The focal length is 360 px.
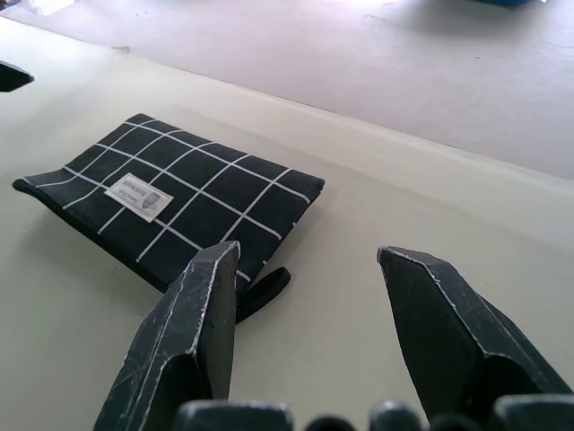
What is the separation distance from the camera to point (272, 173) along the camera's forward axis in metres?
0.248

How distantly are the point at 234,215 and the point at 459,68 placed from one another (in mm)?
267

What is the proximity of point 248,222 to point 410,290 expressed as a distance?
0.492ft

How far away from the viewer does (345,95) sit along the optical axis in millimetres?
332

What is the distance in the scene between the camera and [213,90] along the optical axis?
1.207ft

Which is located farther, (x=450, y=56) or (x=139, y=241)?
(x=450, y=56)

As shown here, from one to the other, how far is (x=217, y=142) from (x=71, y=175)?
4.72 inches

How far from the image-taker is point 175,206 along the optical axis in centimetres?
23.9

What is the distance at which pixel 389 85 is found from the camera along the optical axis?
1.092 feet

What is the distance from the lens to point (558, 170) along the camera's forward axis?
247 mm

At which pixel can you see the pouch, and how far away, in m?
(170, 199), 0.243 m

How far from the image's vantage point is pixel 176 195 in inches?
9.63

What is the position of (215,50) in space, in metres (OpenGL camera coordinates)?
(-0.079, 0.196, -0.418)

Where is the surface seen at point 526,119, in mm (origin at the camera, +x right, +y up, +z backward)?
(197, 77, -282)

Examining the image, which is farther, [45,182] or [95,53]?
[95,53]

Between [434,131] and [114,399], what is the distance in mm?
295

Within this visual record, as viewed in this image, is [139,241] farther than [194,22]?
No

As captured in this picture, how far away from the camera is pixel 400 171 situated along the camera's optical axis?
264mm
